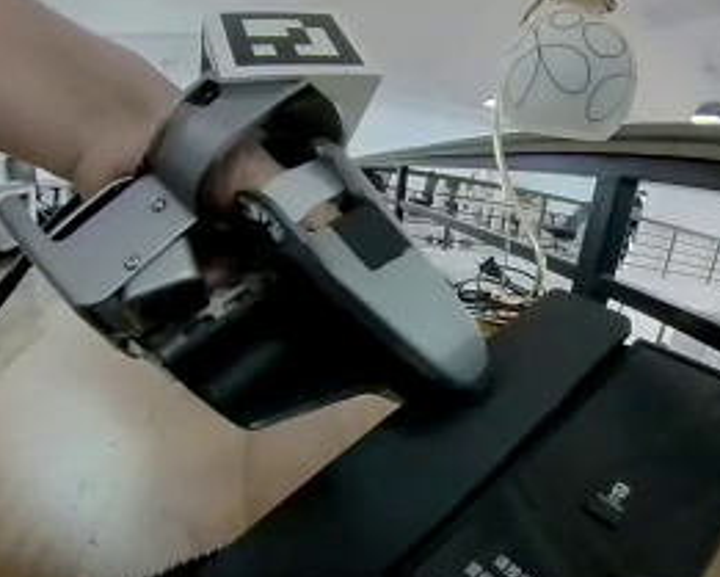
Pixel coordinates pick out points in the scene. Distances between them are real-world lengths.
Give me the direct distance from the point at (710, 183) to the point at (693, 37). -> 605 centimeters
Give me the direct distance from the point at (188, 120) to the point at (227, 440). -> 26 centimeters
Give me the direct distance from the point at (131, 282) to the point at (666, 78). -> 652 centimeters
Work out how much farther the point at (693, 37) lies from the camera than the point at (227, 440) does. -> 371 centimeters
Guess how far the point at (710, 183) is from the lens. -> 42 centimeters
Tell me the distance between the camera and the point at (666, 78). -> 447 centimeters
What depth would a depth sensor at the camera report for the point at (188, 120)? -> 16 centimeters
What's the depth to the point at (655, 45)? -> 437 centimeters
